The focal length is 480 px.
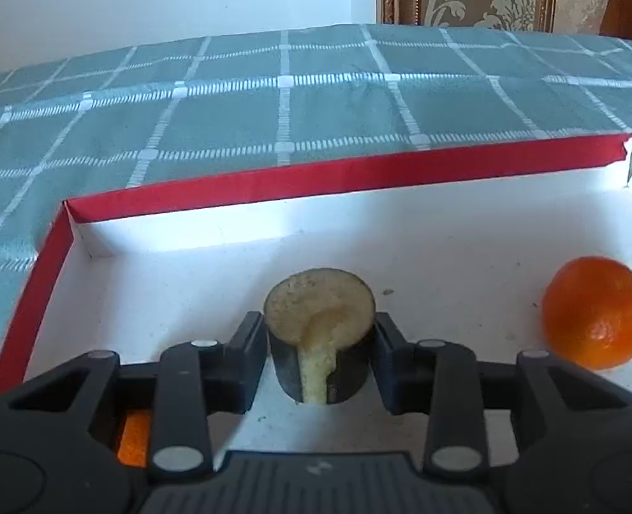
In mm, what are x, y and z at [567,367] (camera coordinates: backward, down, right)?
(-87, 24, 51)

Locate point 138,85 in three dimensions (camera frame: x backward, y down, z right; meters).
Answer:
(-0.382, -0.149, -0.159)

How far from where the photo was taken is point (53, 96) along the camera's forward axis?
394mm

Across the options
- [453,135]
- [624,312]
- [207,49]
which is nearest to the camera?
[624,312]

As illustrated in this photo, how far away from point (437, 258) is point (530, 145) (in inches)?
3.22

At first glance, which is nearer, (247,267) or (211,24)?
(247,267)

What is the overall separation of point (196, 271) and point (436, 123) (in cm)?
20.3

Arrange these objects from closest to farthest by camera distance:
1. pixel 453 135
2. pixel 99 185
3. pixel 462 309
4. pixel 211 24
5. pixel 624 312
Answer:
1. pixel 624 312
2. pixel 462 309
3. pixel 99 185
4. pixel 453 135
5. pixel 211 24

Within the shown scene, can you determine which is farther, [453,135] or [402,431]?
[453,135]

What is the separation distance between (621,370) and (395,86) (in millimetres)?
286

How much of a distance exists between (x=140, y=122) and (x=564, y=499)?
1.172ft

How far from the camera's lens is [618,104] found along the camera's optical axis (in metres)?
0.342

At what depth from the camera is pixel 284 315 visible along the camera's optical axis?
0.138m

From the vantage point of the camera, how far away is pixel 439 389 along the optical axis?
8.5 centimetres

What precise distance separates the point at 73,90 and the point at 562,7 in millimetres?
977

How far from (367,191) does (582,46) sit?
0.436 meters

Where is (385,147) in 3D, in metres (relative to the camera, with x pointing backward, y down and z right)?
(-0.294, -0.069, 0.044)

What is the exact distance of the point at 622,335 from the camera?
0.139 m

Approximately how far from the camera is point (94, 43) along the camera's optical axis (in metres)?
0.652

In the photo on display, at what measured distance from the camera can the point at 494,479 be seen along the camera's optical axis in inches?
2.37

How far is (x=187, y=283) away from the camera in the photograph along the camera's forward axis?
0.664 ft

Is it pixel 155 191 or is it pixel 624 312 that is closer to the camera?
pixel 624 312

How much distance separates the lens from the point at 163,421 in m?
0.073
